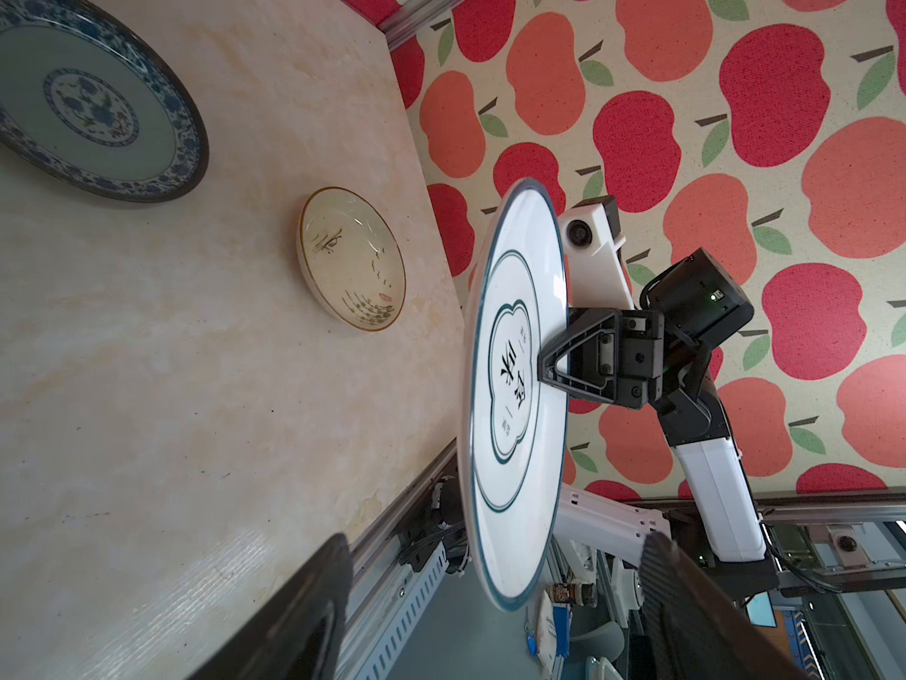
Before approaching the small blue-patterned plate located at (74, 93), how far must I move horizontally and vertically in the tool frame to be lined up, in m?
The in-plane displacement from the gripper axis to the small blue-patterned plate located at (74, 93) amounts to 0.320 m left and 0.110 m up.
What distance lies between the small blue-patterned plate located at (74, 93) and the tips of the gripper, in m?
The small blue-patterned plate located at (74, 93) is 0.438 m away.
